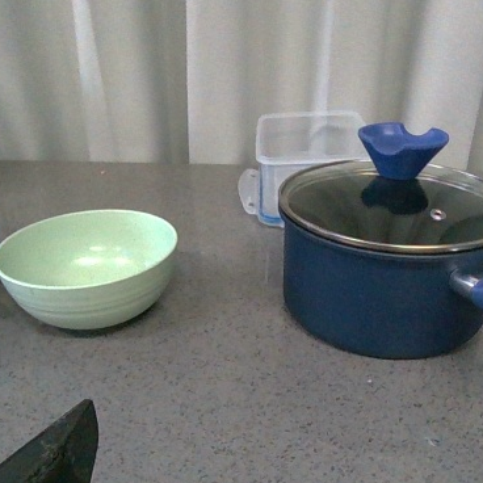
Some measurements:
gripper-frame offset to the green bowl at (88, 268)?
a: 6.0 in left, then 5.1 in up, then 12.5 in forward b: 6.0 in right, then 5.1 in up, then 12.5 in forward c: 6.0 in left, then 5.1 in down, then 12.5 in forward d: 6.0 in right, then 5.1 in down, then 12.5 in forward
c
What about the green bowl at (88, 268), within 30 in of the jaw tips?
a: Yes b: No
a
